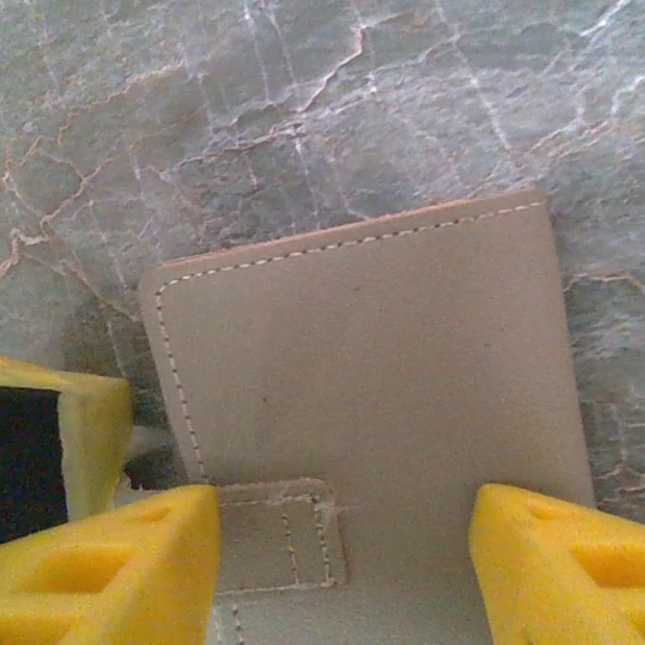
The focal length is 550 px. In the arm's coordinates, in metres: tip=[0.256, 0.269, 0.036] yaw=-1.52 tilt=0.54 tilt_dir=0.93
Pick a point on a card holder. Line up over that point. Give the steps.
Card holder: at (369, 335)
Going straight down, the gripper lands at: (357, 499)
Offset right in the image ≈ 0.003 m
Offset up in the image ≈ 0.030 m
Image right, in the arm's axes = (cos(yaw), sin(yaw)) = (cos(-1.52), sin(-1.52)) = (0.051, -0.999)
Image up, in the arm's axes = (-sin(yaw), cos(yaw)) = (0.999, 0.051)
Move = offset right × image right + offset up × image up = 0.003 × (0.051, -0.999) + 0.030 × (0.999, 0.051) = (0.030, -0.001) m
Target = tip + move = (0.256, 0.269) + (0.030, -0.001) = (0.286, 0.268) m
Length of the move = √(0.030² + (-0.001)²) = 0.030 m
Lined up to begin with (within 0.02 m)? 0.030 ≥ 0.02, so no
